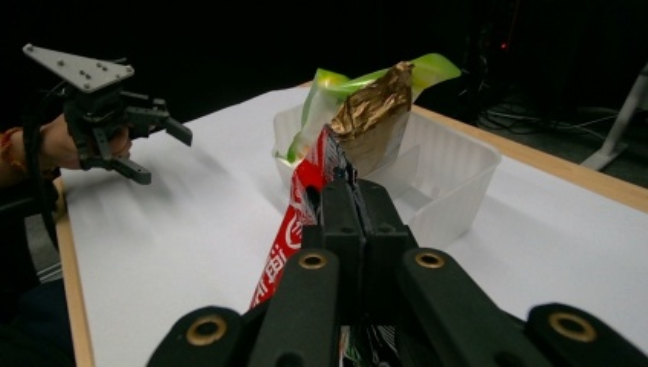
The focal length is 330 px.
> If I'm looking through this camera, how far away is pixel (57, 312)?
36.7 cm.
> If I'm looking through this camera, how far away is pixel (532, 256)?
31.8 cm.
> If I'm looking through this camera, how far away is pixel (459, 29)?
150.3 cm.
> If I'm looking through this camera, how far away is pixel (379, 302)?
8.0 cm.
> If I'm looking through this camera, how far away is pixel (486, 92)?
189.4 cm.
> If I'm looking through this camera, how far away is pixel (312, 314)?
5.5 cm.
